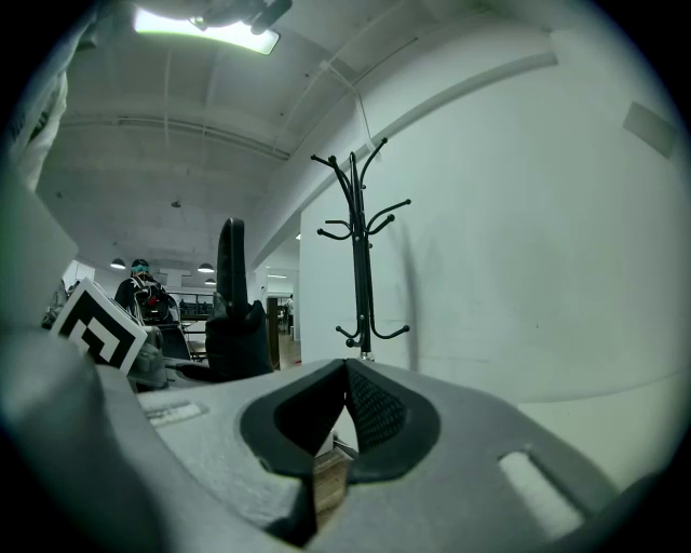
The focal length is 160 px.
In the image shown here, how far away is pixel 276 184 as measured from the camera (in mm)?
2641

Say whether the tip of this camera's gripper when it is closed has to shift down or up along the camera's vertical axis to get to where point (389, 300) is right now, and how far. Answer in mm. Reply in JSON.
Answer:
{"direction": "down", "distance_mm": 72}

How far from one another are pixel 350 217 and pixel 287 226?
1.821 m

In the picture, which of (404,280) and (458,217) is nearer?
(458,217)

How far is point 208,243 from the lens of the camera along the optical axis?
5.328 meters

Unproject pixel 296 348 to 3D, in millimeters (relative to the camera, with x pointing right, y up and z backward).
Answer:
(-1408, -2061, -4327)

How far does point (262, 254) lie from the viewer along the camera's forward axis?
3291 mm

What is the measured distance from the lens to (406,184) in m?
0.770

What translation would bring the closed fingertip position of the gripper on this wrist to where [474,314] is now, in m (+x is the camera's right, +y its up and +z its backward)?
(0.484, -0.090, -0.396)

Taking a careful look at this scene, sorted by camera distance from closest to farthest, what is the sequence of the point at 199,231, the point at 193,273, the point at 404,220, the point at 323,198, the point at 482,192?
1. the point at 482,192
2. the point at 404,220
3. the point at 323,198
4. the point at 199,231
5. the point at 193,273

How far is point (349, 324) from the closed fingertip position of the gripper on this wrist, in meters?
0.932

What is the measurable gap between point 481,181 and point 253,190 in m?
4.164

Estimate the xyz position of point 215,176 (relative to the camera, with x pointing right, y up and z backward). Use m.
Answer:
(-2.718, 2.083, -2.542)

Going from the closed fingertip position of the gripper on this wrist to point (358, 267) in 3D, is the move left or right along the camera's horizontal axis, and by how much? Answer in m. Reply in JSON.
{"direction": "right", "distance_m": 0.051}

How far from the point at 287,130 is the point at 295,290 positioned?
4.297 metres

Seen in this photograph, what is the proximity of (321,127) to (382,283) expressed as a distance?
2.045 metres

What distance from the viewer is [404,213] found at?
77.5 centimetres

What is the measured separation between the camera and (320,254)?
134.8cm

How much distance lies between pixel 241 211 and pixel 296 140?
2.922 meters

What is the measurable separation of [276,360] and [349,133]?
3169 millimetres

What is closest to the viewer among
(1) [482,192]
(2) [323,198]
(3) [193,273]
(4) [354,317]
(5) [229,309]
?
(5) [229,309]

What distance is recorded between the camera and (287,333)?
208.85 inches

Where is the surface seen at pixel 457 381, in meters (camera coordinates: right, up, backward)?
(0.441, -0.417, -0.502)

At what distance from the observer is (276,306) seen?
258.7 centimetres

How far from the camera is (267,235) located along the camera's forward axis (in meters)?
2.696

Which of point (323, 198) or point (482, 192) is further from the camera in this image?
point (323, 198)
